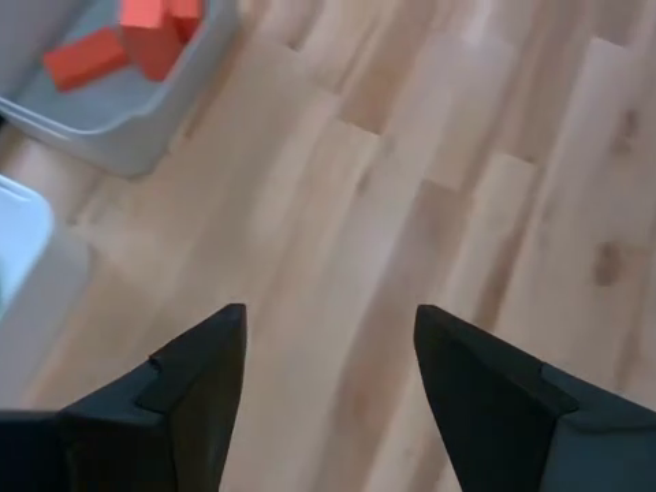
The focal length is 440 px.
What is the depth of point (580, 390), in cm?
6.7
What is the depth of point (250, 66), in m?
0.367
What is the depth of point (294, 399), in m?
0.296
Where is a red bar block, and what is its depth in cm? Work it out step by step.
Location: (93, 56)
Opposite edges: (77, 41), (94, 79)
Apparent span = √((94 - 77)² + (79 - 41)²) = 42 px
Actual span ≈ 3.3 cm
Distance = focal length · actual span / apparent span = 440 · 3.3 / 42 = 34.6 cm
